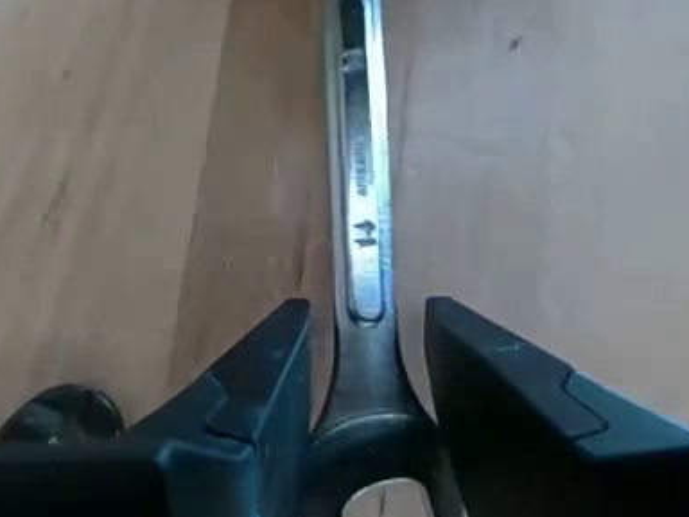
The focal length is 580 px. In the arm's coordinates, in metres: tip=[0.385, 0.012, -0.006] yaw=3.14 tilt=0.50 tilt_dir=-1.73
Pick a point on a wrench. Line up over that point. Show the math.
Wrench: at (375, 444)
Going straight down, the gripper lands at: (373, 321)
Error right in the picture ~ -0.001 m
Error up in the picture ~ -0.021 m
Picture right, in the arm's axes = (cos(yaw), sin(yaw)) = (cos(3.14), sin(3.14)) = (-1.000, 0.002)
Picture up, in the arm's axes = (-sin(yaw), cos(yaw)) = (-0.002, -1.000)
Move = error right * picture right + error up * picture up = -0.001 * (-1.000, 0.002) + (-0.021) * (-0.002, -1.000) = (0.001, 0.021) m
Target = tip + move = (0.385, 0.012) + (0.001, 0.021) = (0.386, 0.033) m
Length of the move = sqrt(0.001**2 + 0.021**2) = 0.021 m
Lined up before moving (within 0.02 m)? 0.021 >= 0.02, so no
